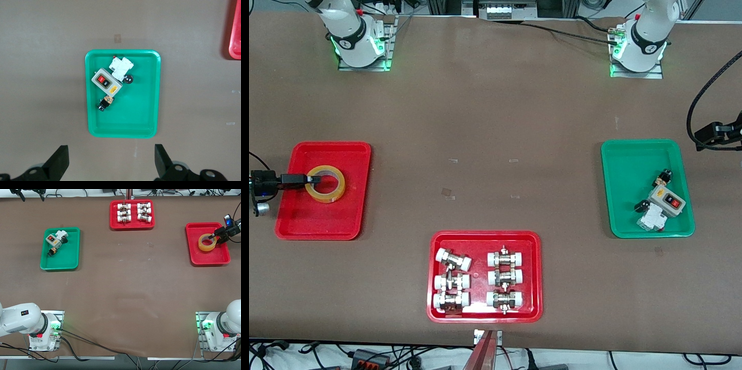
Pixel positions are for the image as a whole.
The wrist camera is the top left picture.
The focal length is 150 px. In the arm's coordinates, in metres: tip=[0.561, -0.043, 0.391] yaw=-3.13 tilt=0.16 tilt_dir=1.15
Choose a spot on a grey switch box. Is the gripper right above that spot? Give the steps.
Grey switch box: pixel (106, 82)
Spot straight below the gripper: (126, 84)
Offset right in the image ≈ -0.063 m
Offset up in the image ≈ 0.017 m
Image right, in the arm's axes = (cos(yaw), sin(yaw)) = (cos(-3.13), sin(-3.13)) = (-1.000, -0.012)
Image up, in the arm's axes = (-sin(yaw), cos(yaw)) = (0.012, -1.000)
Move = offset right × image right + offset up × image up = -0.063 × (-1.000, -0.012) + 0.017 × (0.012, -1.000) = (0.063, -0.016) m
Goal = tip + move = (0.561, -0.043) + (0.063, -0.016) = (0.624, -0.059) m
Distance to move = √(0.063² + (-0.016)²) = 0.065 m
Lined up (within 0.02 m)? 0.065 ≥ 0.02, so no
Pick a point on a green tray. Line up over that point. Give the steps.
Green tray: pixel (124, 124)
Spot straight below the gripper: (126, 84)
Offset right in the image ≈ -0.009 m
Offset up in the image ≈ -0.162 m
Image right, in the arm's axes = (cos(yaw), sin(yaw)) = (cos(-3.13), sin(-3.13)) = (-1.000, -0.012)
Image up, in the arm's axes = (-sin(yaw), cos(yaw)) = (0.012, -1.000)
Move = offset right × image right + offset up × image up = -0.009 × (-1.000, -0.012) + (-0.162) × (0.012, -1.000) = (0.007, 0.162) m
Goal = tip + move = (0.561, -0.043) + (0.007, 0.162) = (0.568, 0.119) m
Distance to move = √(0.007² + 0.162²) = 0.162 m
Lined up before the move (within 0.02 m)? 0.162 ≥ 0.02, so no
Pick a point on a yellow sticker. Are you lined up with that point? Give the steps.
Yellow sticker: pixel (112, 89)
Spot straight below the gripper: (126, 84)
Offset right in the image ≈ -0.043 m
Offset up in the image ≈ -0.008 m
Image right, in the arm's axes = (cos(yaw), sin(yaw)) = (cos(-3.13), sin(-3.13)) = (-1.000, -0.012)
Image up, in the arm's axes = (-sin(yaw), cos(yaw)) = (0.012, -1.000)
Move = offset right × image right + offset up × image up = -0.043 × (-1.000, -0.012) + (-0.008) × (0.012, -1.000) = (0.043, 0.009) m
Goal = tip + move = (0.561, -0.043) + (0.043, 0.009) = (0.604, -0.034) m
Distance to move = √(0.043² + 0.009²) = 0.044 m
Lined up (within 0.02 m)? 0.044 ≥ 0.02, so no
